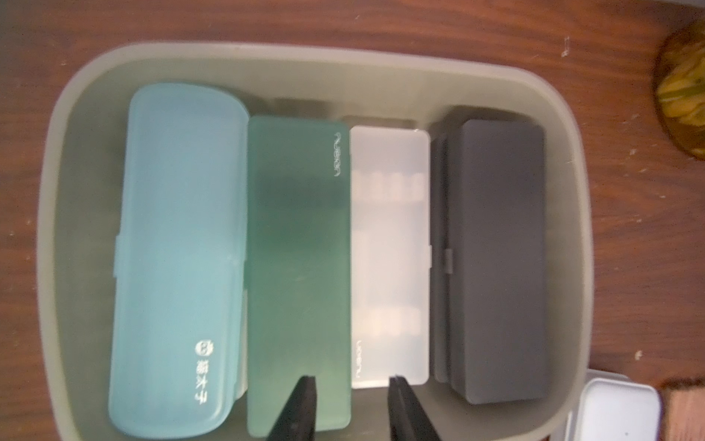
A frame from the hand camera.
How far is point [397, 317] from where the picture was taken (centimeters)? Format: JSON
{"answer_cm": 20.3}

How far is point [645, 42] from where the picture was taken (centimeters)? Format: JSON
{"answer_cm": 29.0}

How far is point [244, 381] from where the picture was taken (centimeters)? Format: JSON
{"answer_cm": 16.5}

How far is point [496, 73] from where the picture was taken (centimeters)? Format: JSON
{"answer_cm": 18.4}

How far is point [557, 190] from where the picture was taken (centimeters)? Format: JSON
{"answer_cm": 20.7}

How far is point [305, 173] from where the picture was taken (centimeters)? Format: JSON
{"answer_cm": 17.5}

